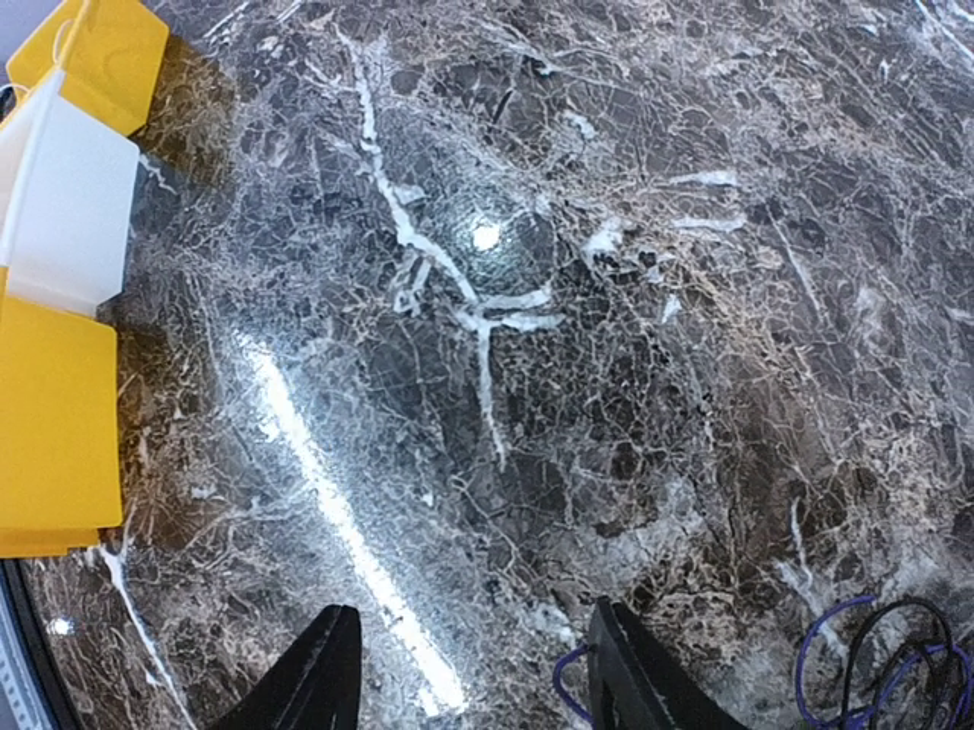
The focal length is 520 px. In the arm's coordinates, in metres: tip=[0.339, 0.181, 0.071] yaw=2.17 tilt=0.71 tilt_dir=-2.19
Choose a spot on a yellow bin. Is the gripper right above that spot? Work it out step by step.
Yellow bin: pixel (58, 422)
Going straight down, the gripper lands at: (529, 577)
Gap right in the picture ≈ -0.201 m
Gap up in the picture ≈ 0.045 m
Picture right, in the arm's axes = (cos(yaw), sin(yaw)) = (cos(2.17), sin(2.17)) = (-0.564, 0.826)
Picture up, in the arm's axes = (-sin(yaw), cos(yaw)) = (-0.826, -0.564)
Move = gap right × picture right + gap up × picture up = -0.201 × (-0.564, 0.826) + 0.045 × (-0.826, -0.564) = (0.076, -0.191) m
New position = tip + move = (0.339, 0.181) + (0.076, -0.191) = (0.415, -0.010) m
Distance to move = √(0.076² + (-0.191)²) = 0.206 m
Lined up (within 0.02 m)? 0.206 ≥ 0.02, so no
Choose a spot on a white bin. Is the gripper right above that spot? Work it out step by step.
White bin: pixel (69, 168)
Going straight down, the gripper lands at: (529, 577)
Gap right in the picture ≈ -0.221 m
Gap up in the picture ≈ 0.174 m
Picture right, in the arm's axes = (cos(yaw), sin(yaw)) = (cos(2.17), sin(2.17)) = (-0.564, 0.826)
Picture up, in the arm's axes = (-sin(yaw), cos(yaw)) = (-0.826, -0.564)
Move = gap right × picture right + gap up × picture up = -0.221 × (-0.564, 0.826) + 0.174 × (-0.826, -0.564) = (-0.019, -0.281) m
New position = tip + move = (0.339, 0.181) + (-0.019, -0.281) = (0.320, -0.100) m
Distance to move = √((-0.019)² + (-0.281)²) = 0.282 m
Lined up (within 0.02 m)? 0.282 ≥ 0.02, so no
